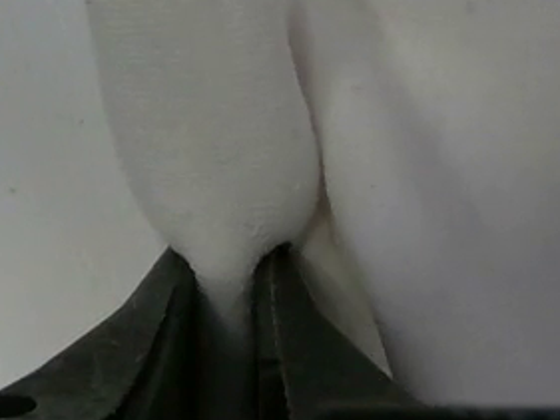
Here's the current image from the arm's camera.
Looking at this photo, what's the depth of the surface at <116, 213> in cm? 17.1 centimeters from the camera.
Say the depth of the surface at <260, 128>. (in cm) That's 13.1 centimeters.
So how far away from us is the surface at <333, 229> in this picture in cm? Looks like 14.0 centimeters.
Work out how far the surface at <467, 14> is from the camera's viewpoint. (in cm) 13.2 centimeters from the camera.
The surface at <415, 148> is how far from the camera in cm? The surface at <415, 148> sits about 13.5 centimeters away.
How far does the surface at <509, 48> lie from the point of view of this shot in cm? That's 13.1 centimeters.
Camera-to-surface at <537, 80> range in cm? The camera is 13.0 centimeters from the surface at <537, 80>.
